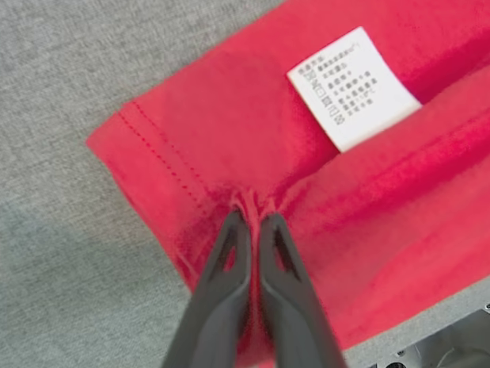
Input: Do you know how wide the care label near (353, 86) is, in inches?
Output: 1.2 in.
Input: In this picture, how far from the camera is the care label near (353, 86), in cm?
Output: 12.9 cm.
